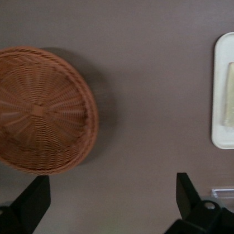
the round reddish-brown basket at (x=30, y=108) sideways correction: 25 centimeters left
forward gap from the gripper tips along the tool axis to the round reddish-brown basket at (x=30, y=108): 34 centimeters
